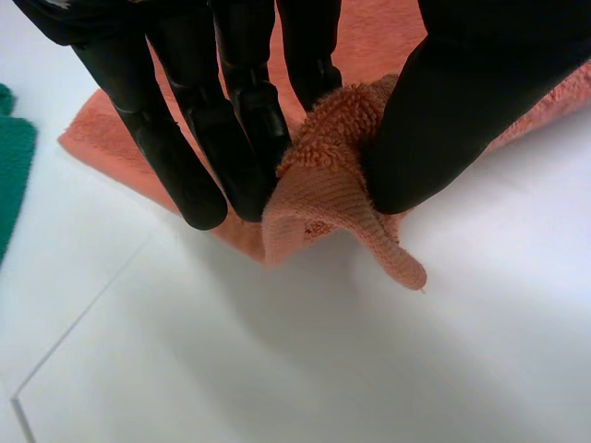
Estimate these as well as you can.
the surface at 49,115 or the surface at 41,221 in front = surface at 41,221
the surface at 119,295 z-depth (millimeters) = 235
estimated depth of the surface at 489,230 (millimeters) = 191
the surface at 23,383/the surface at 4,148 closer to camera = surface at 23,383
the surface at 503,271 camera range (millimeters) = 183
